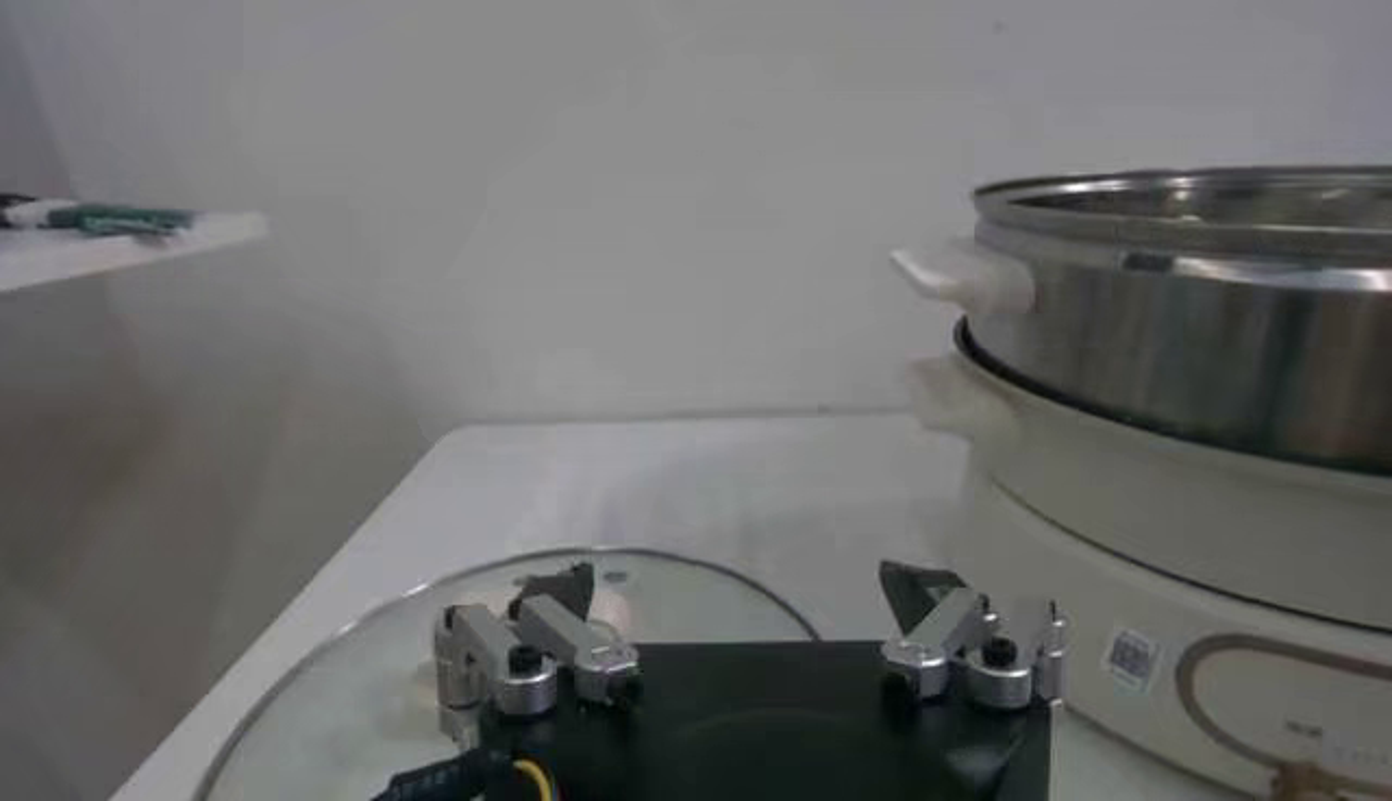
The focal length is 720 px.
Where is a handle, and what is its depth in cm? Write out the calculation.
Location: (964, 410)
Edges: (938, 430), (983, 383)
Size in the image = √((983 − 938)² + (430 − 383)²) = 65 px
Physical size ≈ 3.0 cm
Distance = focal length × physical size ÷ size in the image = 720 × 3.0 ÷ 65 = 33.2 cm
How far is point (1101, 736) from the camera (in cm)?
31.0
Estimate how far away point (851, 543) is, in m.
0.47
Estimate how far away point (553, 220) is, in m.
0.62
